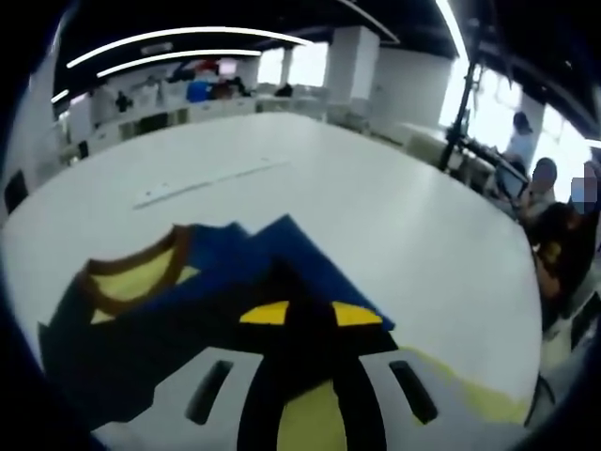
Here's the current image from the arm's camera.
Need the camera-distance difference: the point at 183,177 minus the point at 235,212. (Unit: metres) Number only.
Answer:
0.058
Next, the distance between the point at 235,212 and the point at 336,107. (Unit: metres) Number only.
Answer:
3.205
Estimate depth: the point at 319,242. (Unit: metres) Number only.
Answer:
0.212
Which has the larger distance to the camera, the point at 162,143 or the point at 237,163?
Answer:
point at 162,143
Checking: how far is the point at 316,165 from my camera right now, in metres? Number only.
Answer:
0.382
How far from the camera would you say the point at 336,107 is, in metres? Number only.
Answer:
2.830
Report the point-to-point distance between the point at 162,143 and the point at 316,165. (Unit: metres) Number only.
Answer:
0.465
